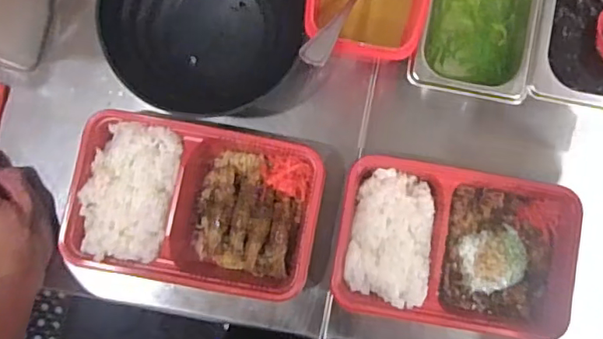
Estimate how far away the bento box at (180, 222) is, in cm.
51.0
